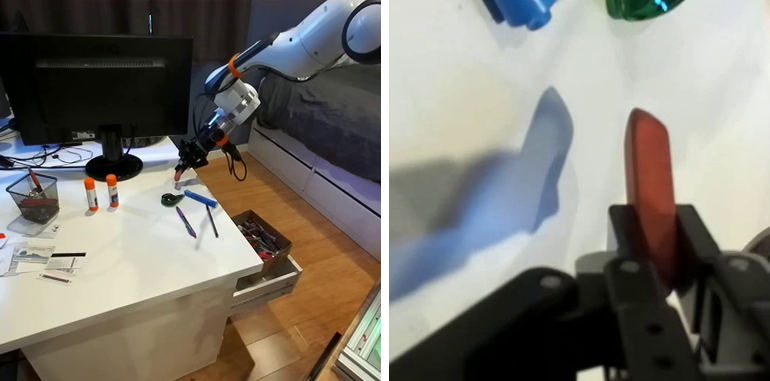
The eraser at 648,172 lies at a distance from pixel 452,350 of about 8.5 centimeters.
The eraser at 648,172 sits 16.4 centimeters from the camera.
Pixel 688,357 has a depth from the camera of 9.1 centimeters.
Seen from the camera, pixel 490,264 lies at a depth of 19.1 centimeters.
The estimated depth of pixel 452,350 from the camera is 9.8 centimeters.
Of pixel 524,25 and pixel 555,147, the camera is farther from pixel 555,147.
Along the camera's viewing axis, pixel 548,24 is 19.6 centimeters out.
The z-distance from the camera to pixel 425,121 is 16.3 centimeters.
